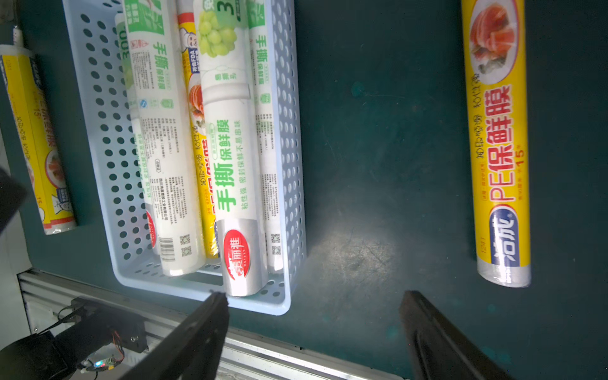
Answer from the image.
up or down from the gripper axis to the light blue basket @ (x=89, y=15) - up
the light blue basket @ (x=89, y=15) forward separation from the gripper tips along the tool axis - 24 cm
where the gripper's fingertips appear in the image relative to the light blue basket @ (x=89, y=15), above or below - below
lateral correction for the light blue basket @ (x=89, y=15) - left 27 cm
